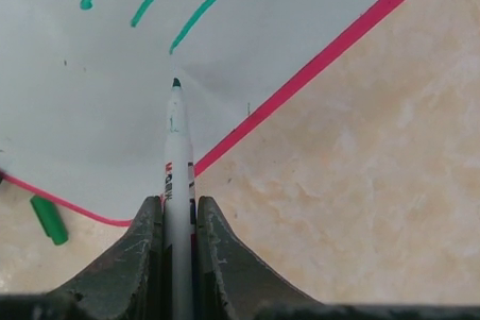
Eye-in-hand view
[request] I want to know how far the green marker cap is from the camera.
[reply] Depth: 12.8 in.
